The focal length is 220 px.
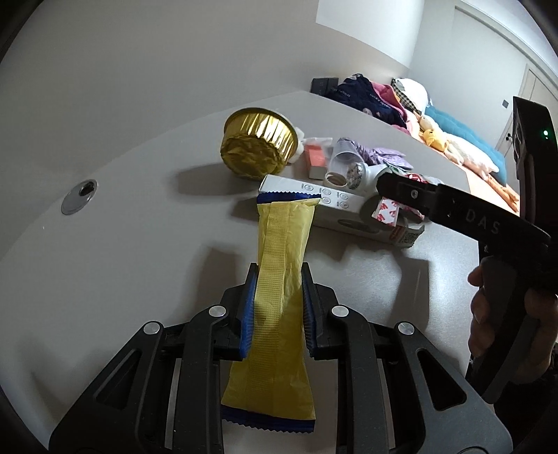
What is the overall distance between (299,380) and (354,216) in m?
0.14

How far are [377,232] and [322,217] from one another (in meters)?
0.06

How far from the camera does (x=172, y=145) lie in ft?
0.90

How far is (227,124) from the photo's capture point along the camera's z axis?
0.20m

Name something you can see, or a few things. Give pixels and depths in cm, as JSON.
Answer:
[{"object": "flat white box", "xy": [335, 210], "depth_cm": 18.4}, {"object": "long yellow wrapper", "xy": [279, 244], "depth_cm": 12.1}, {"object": "grey table", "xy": [140, 244], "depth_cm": 16.3}]

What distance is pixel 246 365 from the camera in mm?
85

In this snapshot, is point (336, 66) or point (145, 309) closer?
point (145, 309)

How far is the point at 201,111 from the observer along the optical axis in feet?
1.09

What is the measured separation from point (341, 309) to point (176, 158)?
0.865ft

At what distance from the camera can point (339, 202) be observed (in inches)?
7.32

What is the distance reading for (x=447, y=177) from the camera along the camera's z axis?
1.077 feet

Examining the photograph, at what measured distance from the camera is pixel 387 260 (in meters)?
0.19

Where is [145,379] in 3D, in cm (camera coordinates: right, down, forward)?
(-4.0, 4.6, 4.2)

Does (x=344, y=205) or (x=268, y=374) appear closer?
(x=268, y=374)

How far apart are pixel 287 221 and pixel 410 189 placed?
0.09 metres

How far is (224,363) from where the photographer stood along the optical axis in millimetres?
115

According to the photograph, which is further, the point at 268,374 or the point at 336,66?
the point at 336,66

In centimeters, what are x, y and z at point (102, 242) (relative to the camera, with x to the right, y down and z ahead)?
(-17.3, 1.9, 15.6)
